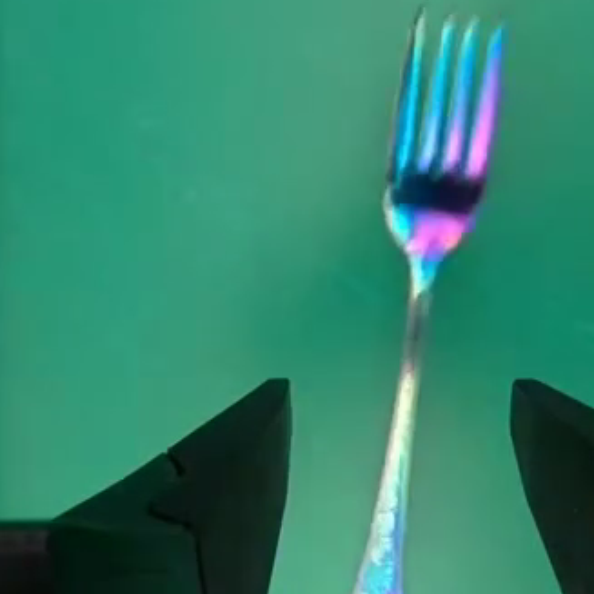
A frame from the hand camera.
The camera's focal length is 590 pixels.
By how much, and which way, is the iridescent fork near (440, 155) off to the side of the gripper (cm)? Right: 1.2 centimetres
Robot self-check: advance 12 centimetres in gripper direction; still short of the iridescent fork near (440, 155)? No
Is the iridescent fork near (440, 155) higher or lower than the gripper's aim point in the wrist camera, and by what distance (cm)? Up: 4.0 centimetres
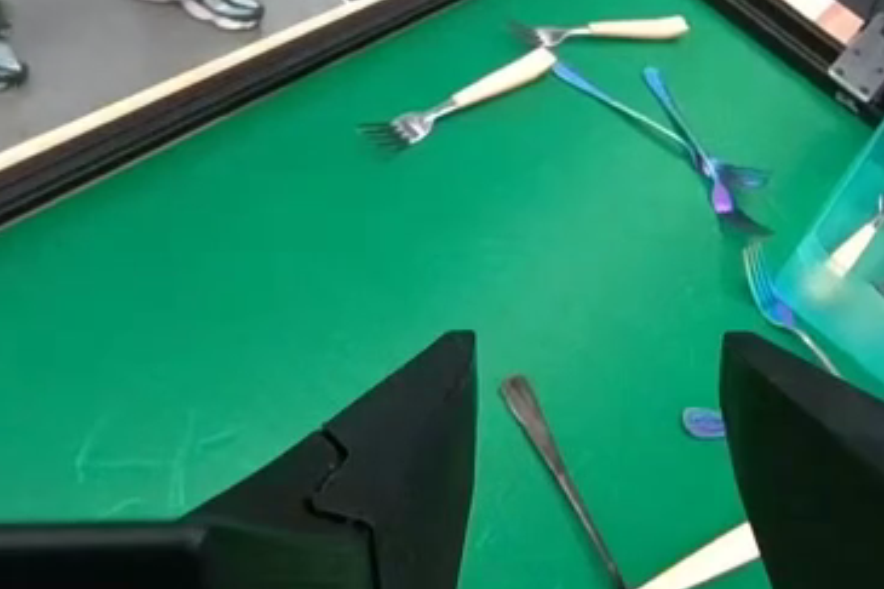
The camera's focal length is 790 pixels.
By how much, and which way, is the grey fork near (524, 405) off to the side of the gripper (cm)? Left: 1.4 centimetres
Robot self-check: advance 10 centimetres in gripper direction; still short of the grey fork near (524, 405)? Yes
Is the grey fork near (524, 405) higher or lower than the gripper's aim point in the wrist camera, and by what distance (cm)? Down: 20.3 centimetres
